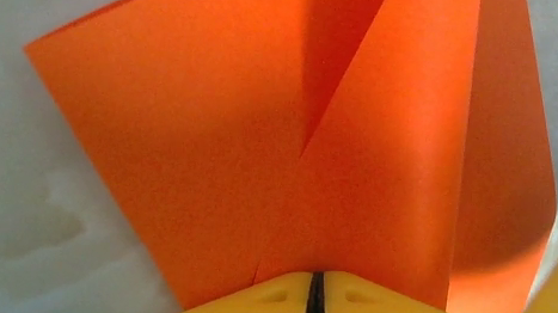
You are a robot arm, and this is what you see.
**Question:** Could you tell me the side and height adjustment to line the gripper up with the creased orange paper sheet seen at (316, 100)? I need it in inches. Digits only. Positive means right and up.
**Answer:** [0.0, 1.6]

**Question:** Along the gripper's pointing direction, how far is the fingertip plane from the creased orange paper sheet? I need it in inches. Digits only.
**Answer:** 0.2

